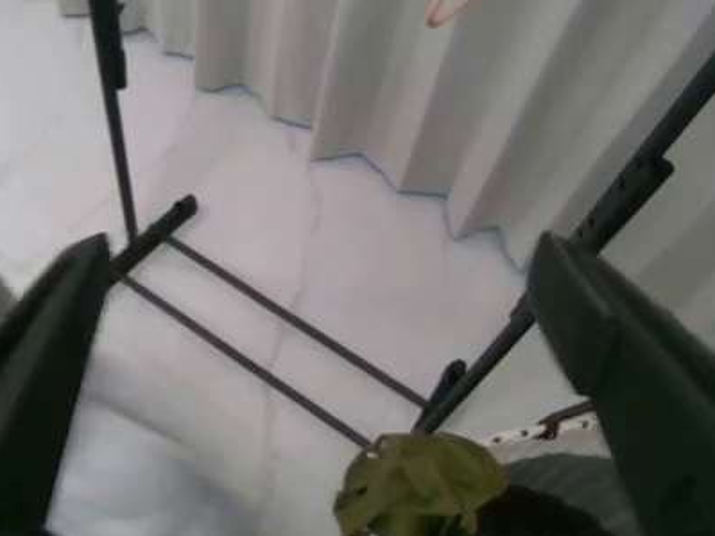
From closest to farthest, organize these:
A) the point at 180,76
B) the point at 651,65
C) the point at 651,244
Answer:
the point at 651,65 < the point at 651,244 < the point at 180,76

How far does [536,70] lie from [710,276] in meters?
0.59

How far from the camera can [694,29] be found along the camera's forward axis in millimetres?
996

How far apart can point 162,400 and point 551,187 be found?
0.93 m

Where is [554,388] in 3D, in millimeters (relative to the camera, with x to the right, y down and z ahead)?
(412, 255, 1295)

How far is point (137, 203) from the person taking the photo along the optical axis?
4.378 ft

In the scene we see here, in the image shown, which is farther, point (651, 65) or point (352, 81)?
point (352, 81)

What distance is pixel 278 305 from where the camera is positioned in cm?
124.7

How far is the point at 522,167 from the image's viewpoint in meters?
1.32

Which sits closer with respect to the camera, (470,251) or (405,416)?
(405,416)

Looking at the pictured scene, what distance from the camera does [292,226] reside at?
1.40 metres

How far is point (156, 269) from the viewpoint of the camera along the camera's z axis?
4.060 feet

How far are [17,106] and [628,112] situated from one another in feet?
4.74

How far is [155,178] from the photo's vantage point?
1392 millimetres

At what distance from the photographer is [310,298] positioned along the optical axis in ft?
4.21

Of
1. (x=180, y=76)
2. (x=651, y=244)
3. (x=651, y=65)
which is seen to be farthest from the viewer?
(x=180, y=76)

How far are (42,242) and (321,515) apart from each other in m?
0.83

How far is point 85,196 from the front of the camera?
4.316 feet

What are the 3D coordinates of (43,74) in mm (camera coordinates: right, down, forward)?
(-893, -554, 1529)

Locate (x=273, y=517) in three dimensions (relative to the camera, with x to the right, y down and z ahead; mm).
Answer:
(-150, 437, 1000)

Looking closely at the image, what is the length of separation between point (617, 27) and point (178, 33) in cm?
112.1

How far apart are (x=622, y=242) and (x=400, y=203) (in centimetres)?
51.1
